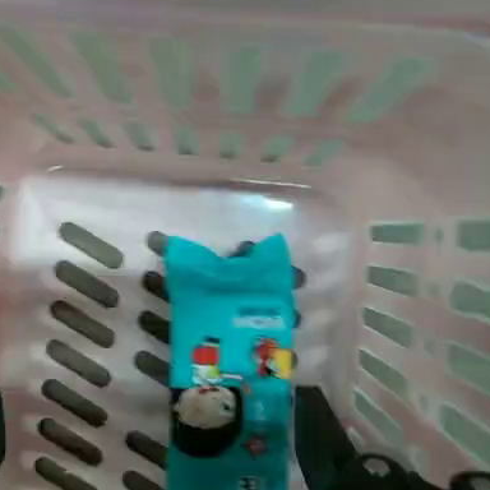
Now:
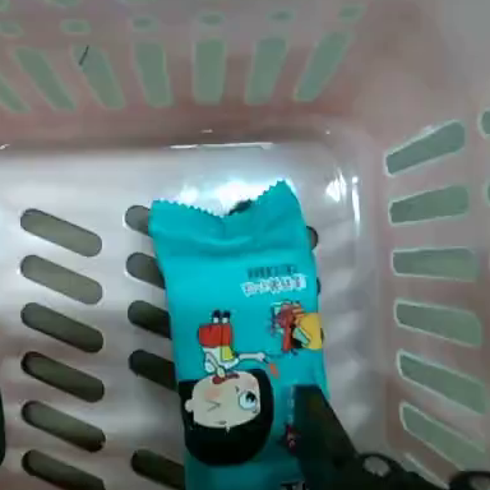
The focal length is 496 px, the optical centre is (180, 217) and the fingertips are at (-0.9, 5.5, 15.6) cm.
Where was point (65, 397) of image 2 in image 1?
[79, 380]
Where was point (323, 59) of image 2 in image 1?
[324, 150]
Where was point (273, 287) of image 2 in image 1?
[257, 324]
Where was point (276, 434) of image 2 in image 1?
[241, 438]
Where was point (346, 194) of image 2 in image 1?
[337, 245]
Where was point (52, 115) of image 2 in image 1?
[97, 149]
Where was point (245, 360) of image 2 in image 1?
[226, 378]
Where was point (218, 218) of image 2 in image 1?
[221, 260]
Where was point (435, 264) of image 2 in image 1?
[388, 328]
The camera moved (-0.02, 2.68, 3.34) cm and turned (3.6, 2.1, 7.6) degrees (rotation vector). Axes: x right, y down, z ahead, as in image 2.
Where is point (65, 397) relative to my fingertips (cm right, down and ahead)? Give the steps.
Match in image 1: (79, 380)
Lens distortion: small
With the camera's turn undone = (79, 380) rotated by (-3.6, -2.1, -7.6) degrees = (83, 430)
Parallax in y = 430 − 397 = 33 px
Pixels from centre = 430 − 217 = 213 px
Depth = (focal length × move down − pixels from centre × move ahead) ÷ parallax = (496 × 2.68 − 213 × 3.34) ÷ 33 = (1329.28 − 711.42) ÷ 33 = 617.86 ÷ 33 = 18.7 cm
Right of the camera = (x − centre x) × depth ÷ focal length = (65 − 180) × 18.7 ÷ 496 = -4.3 cm
Down from the camera = (y − centre y) × depth ÷ focal length = (397 − 217) × 18.7 ÷ 496 = 6.8 cm
Offset = (right, down, depth) − fingertips = (-4.3, 6.8, 18.7) − (-0.9, 5.5, 15.6) = (-3.4, 1.3, 3.1) cm
Between the fingers? no
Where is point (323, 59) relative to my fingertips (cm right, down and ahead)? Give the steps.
Match in image 1: (324, 150)
Lens distortion: small
With the camera's turn undone = (324, 150) rotated by (-3.6, -2.1, -7.6) degrees = (296, 165)
Parallax in y = 165 − 59 = 106 px
Pixels from centre = 165 − 217 = -52 px
Depth = (focal length × move down − pixels from centre × move ahead) ÷ parallax = (496 × 2.68 − (-52) × 3.34) ÷ 106 = (1329.28 − (-173.68)) ÷ 106 = 1502.96 ÷ 106 = 14.2 cm
Right of the camera = (x − centre x) × depth ÷ focal length = (323 − 180) × 14.2 ÷ 496 = 4.1 cm
Down from the camera = (y − centre y) × depth ÷ focal length = (59 − 217) × 14.2 ÷ 496 = -4.5 cm
Offset = (right, down, depth) − fingertips = (4.1, -4.5, 14.2) − (-0.9, 5.5, 15.6) = (5.0, -10.0, -1.4) cm
Between the fingers? no
